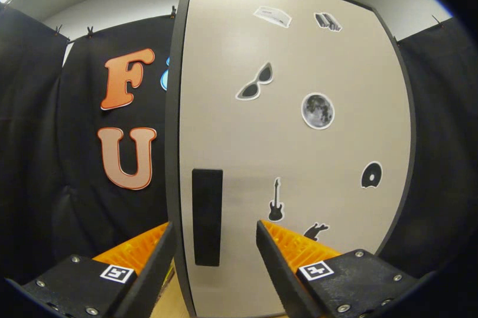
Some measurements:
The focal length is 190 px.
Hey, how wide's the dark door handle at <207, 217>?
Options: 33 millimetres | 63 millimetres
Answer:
33 millimetres
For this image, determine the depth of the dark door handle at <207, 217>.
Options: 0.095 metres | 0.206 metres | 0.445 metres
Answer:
0.206 metres
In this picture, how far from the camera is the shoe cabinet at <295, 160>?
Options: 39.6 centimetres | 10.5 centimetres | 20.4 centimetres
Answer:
20.4 centimetres
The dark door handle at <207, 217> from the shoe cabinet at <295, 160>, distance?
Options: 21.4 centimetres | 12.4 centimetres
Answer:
12.4 centimetres
